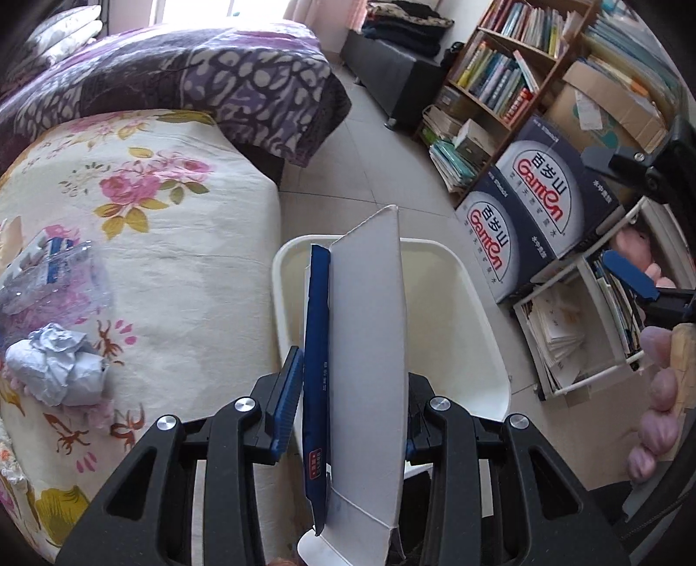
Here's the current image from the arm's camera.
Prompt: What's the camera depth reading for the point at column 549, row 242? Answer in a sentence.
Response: The distance between the lens and the point at column 549, row 242 is 20.9 in.

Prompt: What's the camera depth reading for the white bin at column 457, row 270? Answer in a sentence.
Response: The distance between the lens and the white bin at column 457, row 270 is 11.9 in.

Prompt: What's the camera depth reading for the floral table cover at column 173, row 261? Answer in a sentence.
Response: The distance between the lens and the floral table cover at column 173, row 261 is 7.7 in.

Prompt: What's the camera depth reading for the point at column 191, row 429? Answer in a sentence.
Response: The distance between the lens and the point at column 191, row 429 is 2.8 in.

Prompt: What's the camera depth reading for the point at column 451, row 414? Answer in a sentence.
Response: The distance between the lens and the point at column 451, row 414 is 2.8 in.

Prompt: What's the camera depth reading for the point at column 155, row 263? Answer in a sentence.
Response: The distance between the lens and the point at column 155, row 263 is 7.5 in.

